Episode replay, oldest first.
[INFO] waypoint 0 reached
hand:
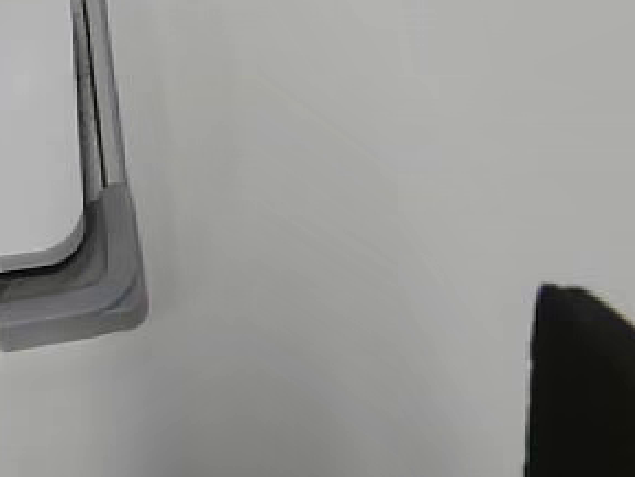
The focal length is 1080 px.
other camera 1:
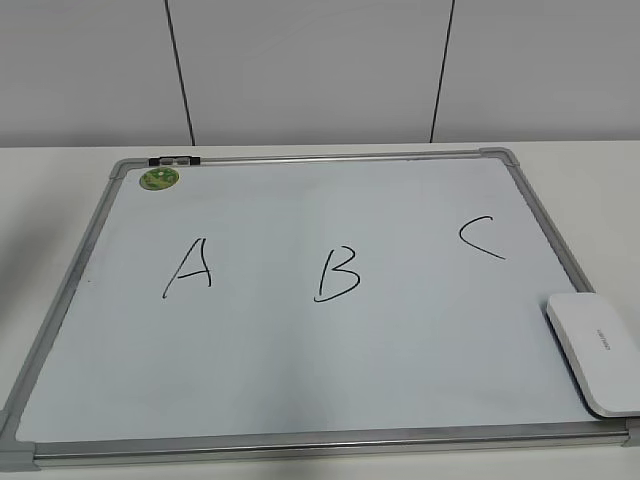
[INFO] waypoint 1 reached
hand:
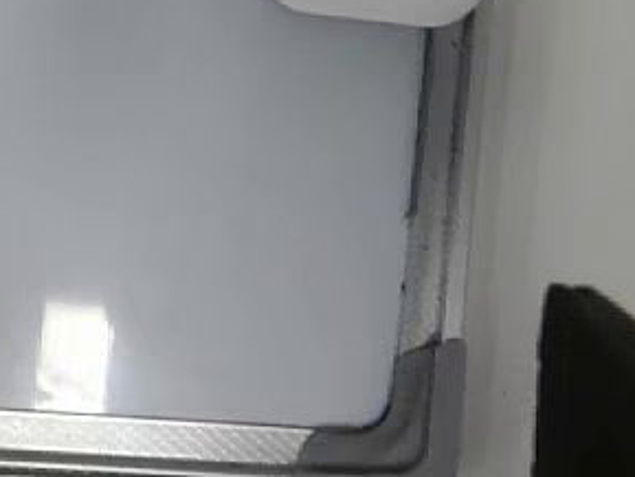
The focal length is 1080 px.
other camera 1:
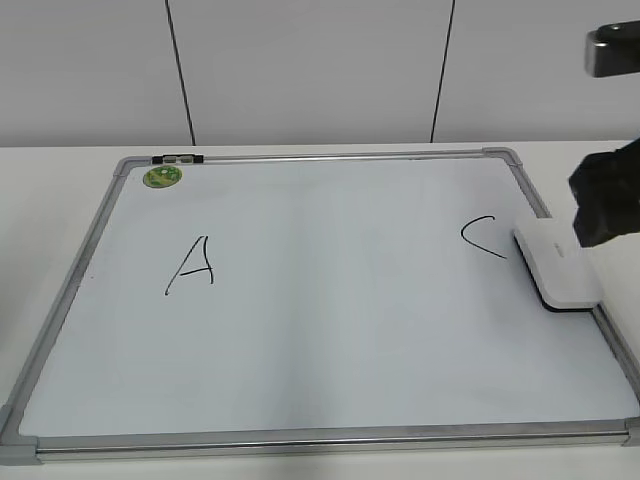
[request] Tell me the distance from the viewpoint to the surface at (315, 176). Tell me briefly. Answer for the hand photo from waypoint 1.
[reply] The surface at (315, 176) sits 307 mm from the camera.
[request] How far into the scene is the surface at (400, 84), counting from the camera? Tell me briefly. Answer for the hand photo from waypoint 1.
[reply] The camera depth at the surface at (400, 84) is 306 mm.
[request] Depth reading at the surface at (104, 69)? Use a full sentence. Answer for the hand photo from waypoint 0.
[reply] The surface at (104, 69) has a depth from the camera of 395 mm.
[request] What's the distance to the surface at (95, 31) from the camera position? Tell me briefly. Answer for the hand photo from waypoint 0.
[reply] The surface at (95, 31) sits 405 mm from the camera.
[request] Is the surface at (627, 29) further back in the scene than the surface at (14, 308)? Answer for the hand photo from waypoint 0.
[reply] Yep.
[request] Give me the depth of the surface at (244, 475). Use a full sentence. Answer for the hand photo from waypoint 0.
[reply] From the lens, the surface at (244, 475) is about 333 mm away.
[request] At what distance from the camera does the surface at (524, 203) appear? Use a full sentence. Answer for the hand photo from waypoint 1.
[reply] Judging by eye, the surface at (524, 203) is 318 mm from the camera.
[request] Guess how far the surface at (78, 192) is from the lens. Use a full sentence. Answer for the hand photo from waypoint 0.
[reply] Measured from the camera, the surface at (78, 192) is 339 mm away.
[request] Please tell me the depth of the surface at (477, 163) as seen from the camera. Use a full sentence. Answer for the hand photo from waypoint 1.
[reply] Looking through the camera, the surface at (477, 163) is about 313 mm away.
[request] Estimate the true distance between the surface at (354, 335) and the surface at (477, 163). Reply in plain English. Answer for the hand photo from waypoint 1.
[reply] Straight-line distance, the surface at (354, 335) to the surface at (477, 163): 61 mm.
